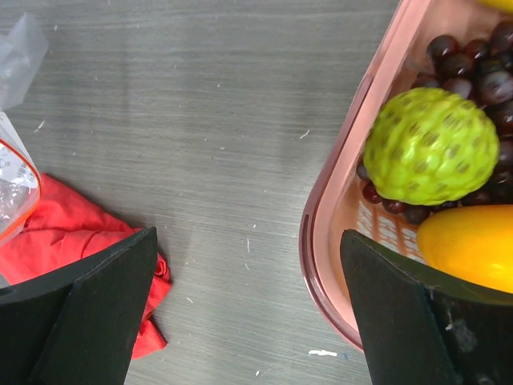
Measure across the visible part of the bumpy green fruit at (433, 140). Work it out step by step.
Physical size: about 6.8 cm
Edge pixels: (418, 204), (445, 90)
Size in pixels = sqrt((445 - 418)^2 + (204 - 90)^2) = 117 px
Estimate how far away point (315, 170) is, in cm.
31.4
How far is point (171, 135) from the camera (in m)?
0.35
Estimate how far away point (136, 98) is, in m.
0.35
